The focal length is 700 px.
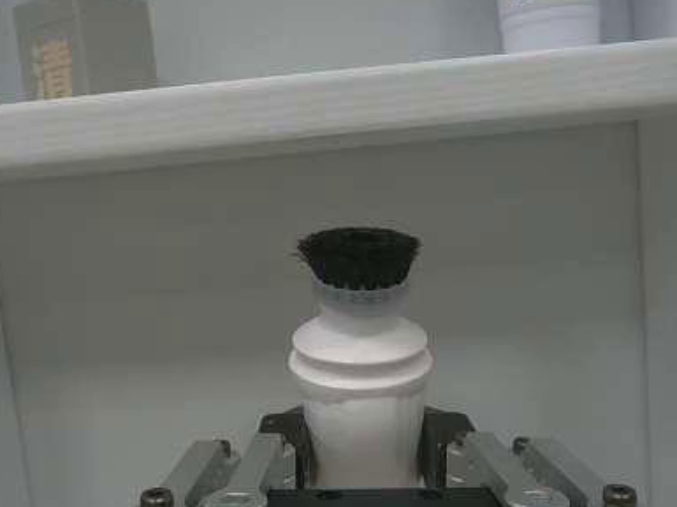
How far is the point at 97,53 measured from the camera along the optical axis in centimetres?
21.9

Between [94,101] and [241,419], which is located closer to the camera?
[94,101]

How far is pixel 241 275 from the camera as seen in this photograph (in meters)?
0.284

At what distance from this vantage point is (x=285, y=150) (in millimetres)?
216

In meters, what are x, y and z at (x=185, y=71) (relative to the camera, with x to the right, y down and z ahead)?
(-0.061, -0.073, 0.276)

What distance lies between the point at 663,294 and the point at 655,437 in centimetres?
6.4

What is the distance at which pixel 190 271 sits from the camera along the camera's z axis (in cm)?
28.3

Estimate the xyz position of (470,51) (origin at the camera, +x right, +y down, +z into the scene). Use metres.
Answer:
(0.052, -0.080, 0.276)

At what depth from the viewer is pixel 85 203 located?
27.7 cm

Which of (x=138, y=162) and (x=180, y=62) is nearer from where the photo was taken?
(x=138, y=162)

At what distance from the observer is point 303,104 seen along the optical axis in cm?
18.8

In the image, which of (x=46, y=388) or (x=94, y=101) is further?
(x=46, y=388)

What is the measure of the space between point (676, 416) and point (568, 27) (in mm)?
152

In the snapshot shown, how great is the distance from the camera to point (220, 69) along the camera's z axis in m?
0.276

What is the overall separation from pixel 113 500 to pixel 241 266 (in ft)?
0.383

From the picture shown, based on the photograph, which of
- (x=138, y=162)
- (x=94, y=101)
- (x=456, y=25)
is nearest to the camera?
(x=94, y=101)

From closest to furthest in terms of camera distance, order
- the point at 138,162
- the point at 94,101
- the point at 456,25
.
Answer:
the point at 94,101 → the point at 138,162 → the point at 456,25

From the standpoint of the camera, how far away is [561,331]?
28.7cm

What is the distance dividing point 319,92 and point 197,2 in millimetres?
113

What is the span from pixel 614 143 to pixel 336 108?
0.143 metres

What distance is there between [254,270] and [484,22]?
5.31 inches

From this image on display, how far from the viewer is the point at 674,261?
0.256 metres

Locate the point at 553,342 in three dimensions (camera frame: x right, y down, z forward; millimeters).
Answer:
(89, 37, 287)
